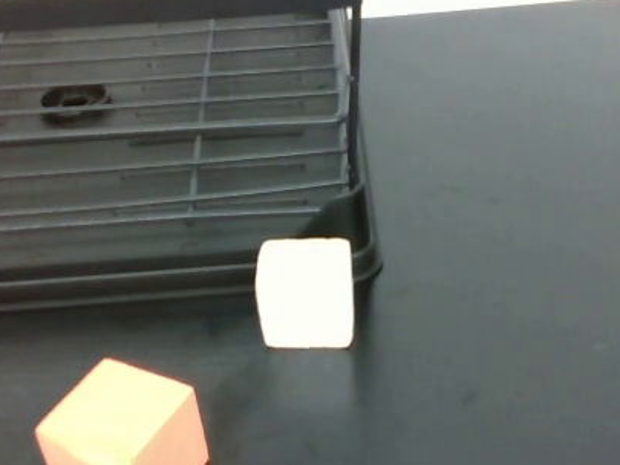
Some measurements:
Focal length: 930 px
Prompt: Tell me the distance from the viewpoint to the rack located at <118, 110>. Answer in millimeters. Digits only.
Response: 541

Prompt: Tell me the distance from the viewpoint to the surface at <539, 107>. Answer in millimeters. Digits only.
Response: 546

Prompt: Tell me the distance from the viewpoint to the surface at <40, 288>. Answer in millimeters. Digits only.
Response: 408

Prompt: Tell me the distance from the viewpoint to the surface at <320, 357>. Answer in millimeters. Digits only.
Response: 381

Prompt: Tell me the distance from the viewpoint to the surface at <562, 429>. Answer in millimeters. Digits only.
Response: 344

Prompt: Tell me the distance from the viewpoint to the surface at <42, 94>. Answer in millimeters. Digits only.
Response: 564

